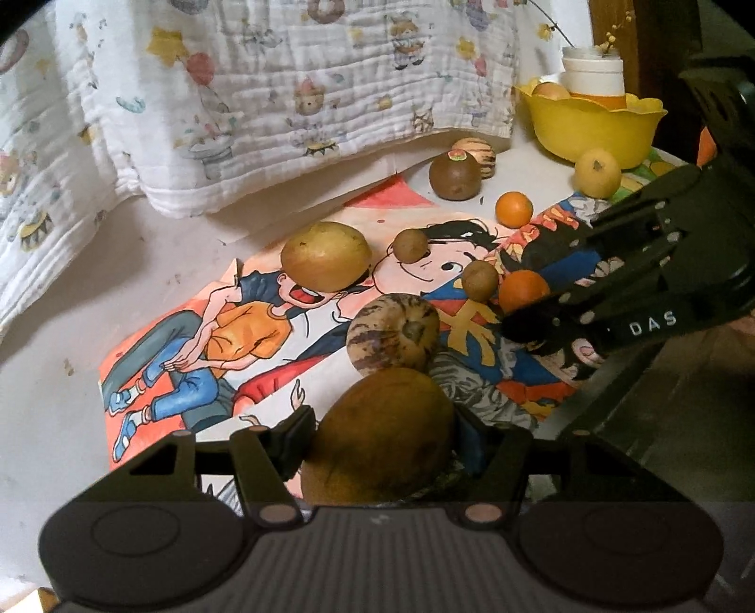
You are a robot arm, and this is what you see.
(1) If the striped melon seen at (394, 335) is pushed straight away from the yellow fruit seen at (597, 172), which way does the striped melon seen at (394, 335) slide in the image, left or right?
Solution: left
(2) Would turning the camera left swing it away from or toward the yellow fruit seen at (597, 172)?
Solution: away from
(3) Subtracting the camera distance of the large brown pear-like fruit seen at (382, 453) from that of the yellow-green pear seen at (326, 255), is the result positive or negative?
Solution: positive
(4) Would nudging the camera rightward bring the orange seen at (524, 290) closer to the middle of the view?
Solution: yes
